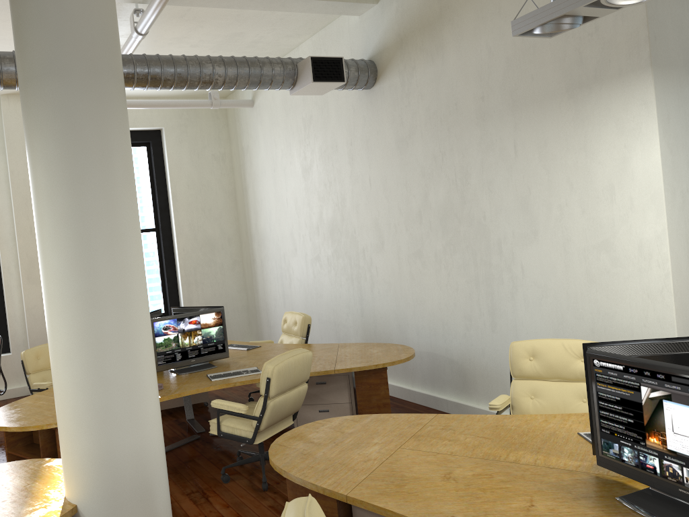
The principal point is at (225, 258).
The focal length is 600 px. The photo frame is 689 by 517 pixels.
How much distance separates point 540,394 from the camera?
13.3 ft

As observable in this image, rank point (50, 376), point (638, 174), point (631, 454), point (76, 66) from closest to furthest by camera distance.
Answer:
point (631, 454) < point (76, 66) < point (638, 174) < point (50, 376)

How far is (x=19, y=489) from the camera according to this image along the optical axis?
3.15 metres

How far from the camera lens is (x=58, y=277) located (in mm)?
2815

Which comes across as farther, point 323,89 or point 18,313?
point 18,313

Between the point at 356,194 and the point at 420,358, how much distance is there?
203 cm

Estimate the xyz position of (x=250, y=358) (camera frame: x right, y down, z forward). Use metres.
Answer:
(0.26, 1.01, 6.05)

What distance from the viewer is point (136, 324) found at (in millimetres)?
2901

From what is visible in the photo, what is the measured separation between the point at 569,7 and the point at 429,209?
10.1ft

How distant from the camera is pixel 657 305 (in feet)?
13.3

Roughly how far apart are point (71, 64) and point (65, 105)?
19 centimetres

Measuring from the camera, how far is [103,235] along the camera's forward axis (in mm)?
2813

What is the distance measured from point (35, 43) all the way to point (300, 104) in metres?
5.68

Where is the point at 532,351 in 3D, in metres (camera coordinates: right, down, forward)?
(2.14, 0.65, 4.15)

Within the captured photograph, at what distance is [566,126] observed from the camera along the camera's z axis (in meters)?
4.52

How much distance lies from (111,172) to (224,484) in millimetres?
2995

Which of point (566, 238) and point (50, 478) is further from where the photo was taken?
point (566, 238)

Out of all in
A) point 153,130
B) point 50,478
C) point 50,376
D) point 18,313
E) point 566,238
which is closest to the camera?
point 50,478

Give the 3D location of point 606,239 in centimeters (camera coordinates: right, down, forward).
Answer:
(276, -13, 432)

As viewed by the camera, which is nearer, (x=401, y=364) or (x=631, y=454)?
(x=631, y=454)

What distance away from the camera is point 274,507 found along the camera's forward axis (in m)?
4.28

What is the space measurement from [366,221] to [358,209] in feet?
0.67

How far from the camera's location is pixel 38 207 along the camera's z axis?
2860 millimetres
